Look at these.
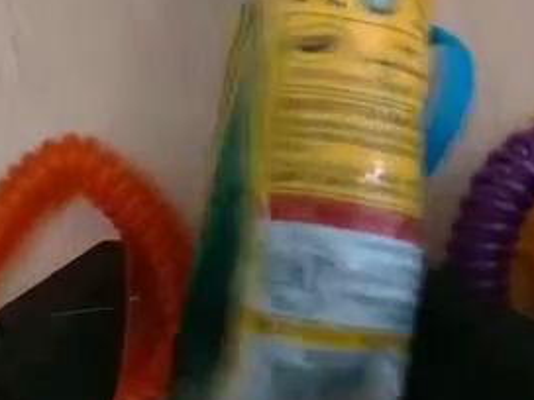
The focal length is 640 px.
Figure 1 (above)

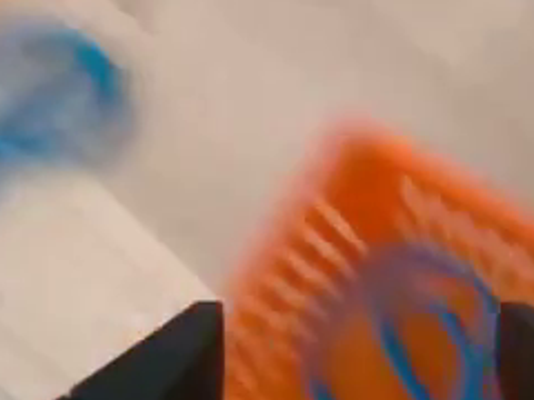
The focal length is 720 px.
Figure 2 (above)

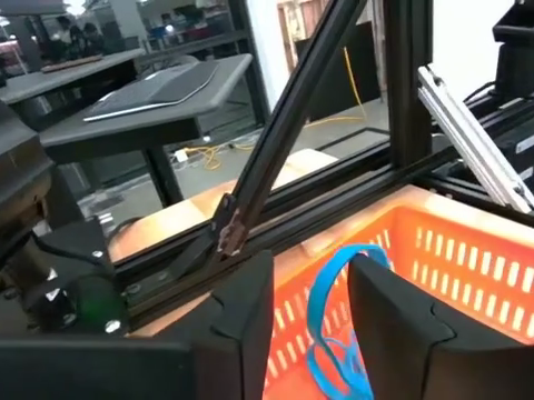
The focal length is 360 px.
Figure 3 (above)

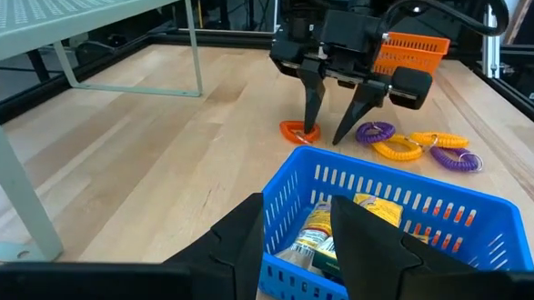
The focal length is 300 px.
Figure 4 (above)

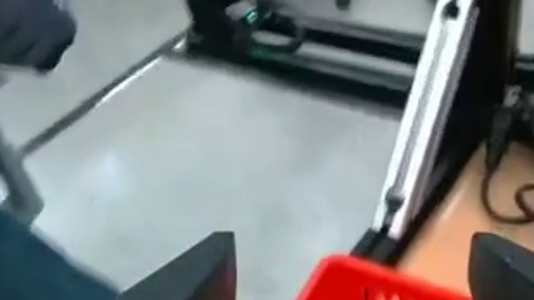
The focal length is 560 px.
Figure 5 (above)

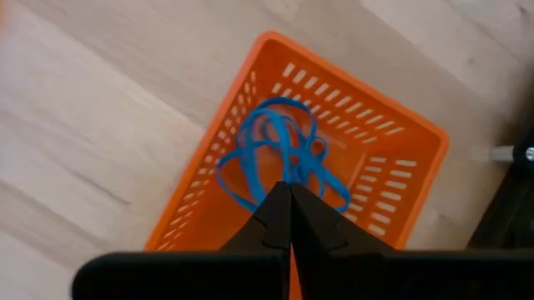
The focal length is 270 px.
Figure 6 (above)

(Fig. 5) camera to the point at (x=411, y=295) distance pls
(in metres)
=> 0.231
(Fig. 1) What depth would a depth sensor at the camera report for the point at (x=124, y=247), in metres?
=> 0.098
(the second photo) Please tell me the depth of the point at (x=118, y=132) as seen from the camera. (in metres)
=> 0.234
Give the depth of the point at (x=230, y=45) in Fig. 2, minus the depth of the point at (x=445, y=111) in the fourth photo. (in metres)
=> -0.198
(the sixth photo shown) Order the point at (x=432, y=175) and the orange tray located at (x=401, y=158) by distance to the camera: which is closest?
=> point at (x=432, y=175)
